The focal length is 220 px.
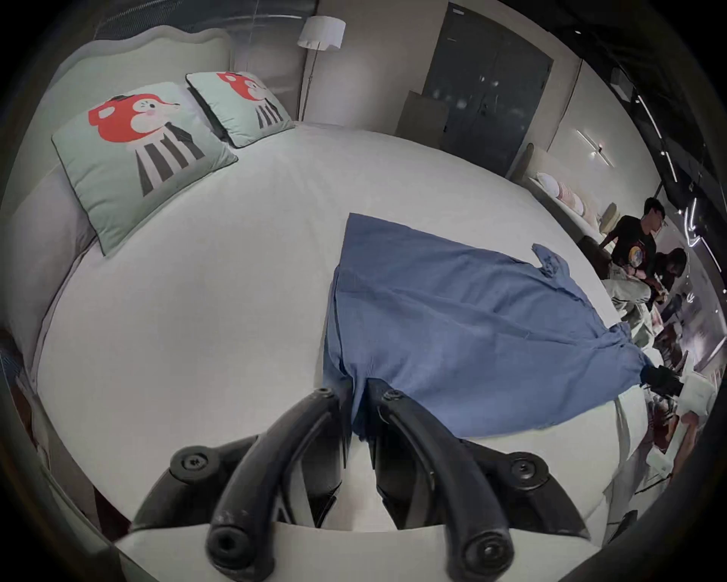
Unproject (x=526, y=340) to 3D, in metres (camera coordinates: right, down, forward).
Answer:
(0.214, 0.066, 0.226)

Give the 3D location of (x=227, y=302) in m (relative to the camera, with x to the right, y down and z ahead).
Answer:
(-0.149, 0.013, 0.205)

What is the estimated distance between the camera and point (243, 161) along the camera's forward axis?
0.453 m

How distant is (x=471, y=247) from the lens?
13.81 inches

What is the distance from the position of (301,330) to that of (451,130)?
2.894 m

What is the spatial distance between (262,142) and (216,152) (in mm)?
279

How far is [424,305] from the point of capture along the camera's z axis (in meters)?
0.229

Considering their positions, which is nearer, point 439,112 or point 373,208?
point 373,208

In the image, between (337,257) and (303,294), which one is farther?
(337,257)

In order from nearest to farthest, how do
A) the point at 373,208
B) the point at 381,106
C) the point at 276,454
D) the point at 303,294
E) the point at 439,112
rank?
the point at 276,454 < the point at 303,294 < the point at 373,208 < the point at 439,112 < the point at 381,106

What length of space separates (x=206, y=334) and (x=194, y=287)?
69 mm

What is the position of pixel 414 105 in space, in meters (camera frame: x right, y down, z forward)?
(0.407, -1.492, 1.287)

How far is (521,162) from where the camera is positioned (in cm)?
201.7

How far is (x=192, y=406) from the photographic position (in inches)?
5.26

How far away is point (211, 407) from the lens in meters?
0.139

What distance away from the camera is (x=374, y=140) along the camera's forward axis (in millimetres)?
789

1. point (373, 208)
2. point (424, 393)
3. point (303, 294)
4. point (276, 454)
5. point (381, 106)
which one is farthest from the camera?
point (381, 106)

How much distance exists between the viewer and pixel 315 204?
350mm

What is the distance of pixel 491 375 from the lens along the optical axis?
19.0 centimetres

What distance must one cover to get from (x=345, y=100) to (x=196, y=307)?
2.678 metres

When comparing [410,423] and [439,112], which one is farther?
[439,112]

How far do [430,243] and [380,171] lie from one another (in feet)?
1.019

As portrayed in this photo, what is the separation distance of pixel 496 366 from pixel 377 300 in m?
0.153
